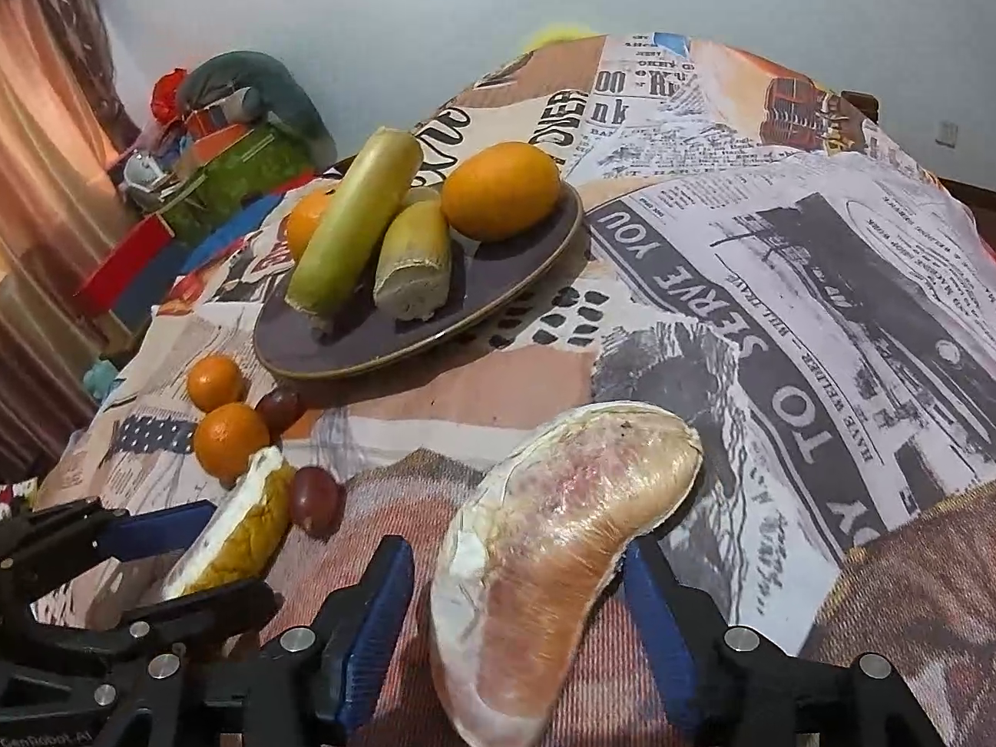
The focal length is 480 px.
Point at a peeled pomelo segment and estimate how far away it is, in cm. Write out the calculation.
Pixel: (539, 539)
Opposite edges: (458, 511), (598, 596)
Apparent span = √((598 - 458)² + (596 - 511)²) = 164 px
Real span ≈ 4.2 cm
Distance = focal length × real span / apparent span = 480 × 4.2 / 164 = 12.3 cm
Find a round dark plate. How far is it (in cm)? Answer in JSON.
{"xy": [488, 272], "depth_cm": 22.6}
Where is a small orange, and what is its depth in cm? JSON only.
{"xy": [232, 431], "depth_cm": 17.9}
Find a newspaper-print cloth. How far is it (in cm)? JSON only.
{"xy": [769, 275], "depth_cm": 17.5}
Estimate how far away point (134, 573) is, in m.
0.165
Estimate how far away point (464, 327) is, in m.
0.179
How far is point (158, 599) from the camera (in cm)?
15.3
